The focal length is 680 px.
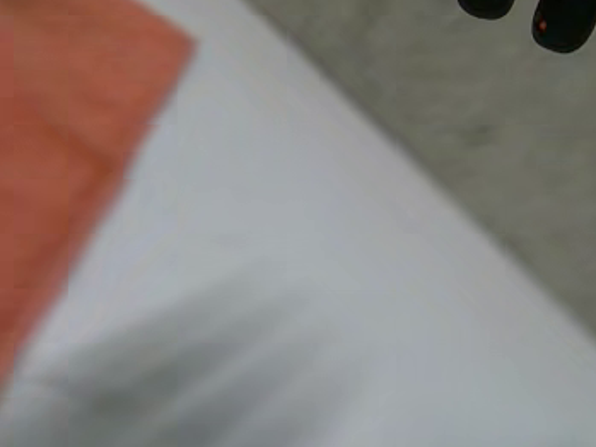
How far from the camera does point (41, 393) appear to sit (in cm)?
25.8

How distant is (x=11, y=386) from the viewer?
253 mm

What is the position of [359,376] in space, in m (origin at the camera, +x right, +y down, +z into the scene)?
(0.035, 0.086, 0.386)

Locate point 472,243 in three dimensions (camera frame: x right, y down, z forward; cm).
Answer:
(16.7, 1.8, 65.1)

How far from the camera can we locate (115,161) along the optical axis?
389 mm

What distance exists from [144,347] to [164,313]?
0.086 feet

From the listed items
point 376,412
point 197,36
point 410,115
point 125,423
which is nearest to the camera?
point 125,423

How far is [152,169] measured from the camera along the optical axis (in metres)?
0.41

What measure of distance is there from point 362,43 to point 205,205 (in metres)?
0.38

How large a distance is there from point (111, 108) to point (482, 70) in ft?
1.29

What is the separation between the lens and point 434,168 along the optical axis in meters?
0.71

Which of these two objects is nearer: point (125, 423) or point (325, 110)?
point (125, 423)

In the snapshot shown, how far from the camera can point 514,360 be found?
522mm

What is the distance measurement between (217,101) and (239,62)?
10.8cm

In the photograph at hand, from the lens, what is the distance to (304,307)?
1.316 ft

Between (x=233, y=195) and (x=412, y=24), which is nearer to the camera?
(x=233, y=195)

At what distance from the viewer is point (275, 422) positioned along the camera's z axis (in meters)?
0.32

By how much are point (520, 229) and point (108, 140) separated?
441mm

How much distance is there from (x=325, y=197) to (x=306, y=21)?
0.995 ft

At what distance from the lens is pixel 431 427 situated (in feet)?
1.29

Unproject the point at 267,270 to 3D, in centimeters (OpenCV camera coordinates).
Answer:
(-1.9, 2.8, 40.6)

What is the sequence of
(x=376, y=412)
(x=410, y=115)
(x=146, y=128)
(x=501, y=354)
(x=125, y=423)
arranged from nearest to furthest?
(x=125, y=423) < (x=376, y=412) < (x=146, y=128) < (x=501, y=354) < (x=410, y=115)

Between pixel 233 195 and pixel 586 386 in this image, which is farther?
pixel 586 386
